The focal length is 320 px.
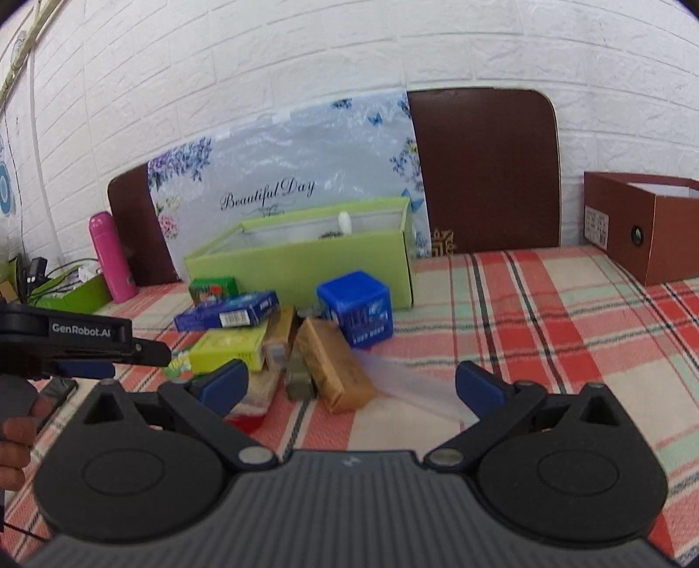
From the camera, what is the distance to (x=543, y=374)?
22.2cm

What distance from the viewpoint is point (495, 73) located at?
36.3 centimetres

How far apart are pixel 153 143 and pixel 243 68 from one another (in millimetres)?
236

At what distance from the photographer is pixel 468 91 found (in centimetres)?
36.8

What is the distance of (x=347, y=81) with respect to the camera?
1.356 feet

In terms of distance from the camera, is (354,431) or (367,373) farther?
(367,373)

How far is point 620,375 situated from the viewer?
189 mm

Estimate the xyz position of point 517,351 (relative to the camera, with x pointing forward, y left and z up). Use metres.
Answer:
(0.254, -0.147, -0.060)

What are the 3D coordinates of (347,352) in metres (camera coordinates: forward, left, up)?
(0.256, 0.002, -0.056)

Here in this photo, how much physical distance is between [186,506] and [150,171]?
639 mm

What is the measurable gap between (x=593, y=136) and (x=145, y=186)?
0.801 m

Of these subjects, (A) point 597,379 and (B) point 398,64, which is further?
(B) point 398,64

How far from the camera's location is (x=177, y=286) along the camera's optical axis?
1.857 ft

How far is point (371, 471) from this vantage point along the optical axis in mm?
52

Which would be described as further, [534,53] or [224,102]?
[224,102]

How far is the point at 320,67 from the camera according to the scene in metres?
0.409

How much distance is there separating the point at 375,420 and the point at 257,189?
15.65 inches

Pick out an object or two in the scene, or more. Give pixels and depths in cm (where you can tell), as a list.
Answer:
- open brown cardboard box (638,231)
- open lime-green rectangular box (302,261): 34.3 cm
- blue cube-shaped box (358,308): 28.2 cm
- gold-wrapped bar (338,365): 23.7 cm
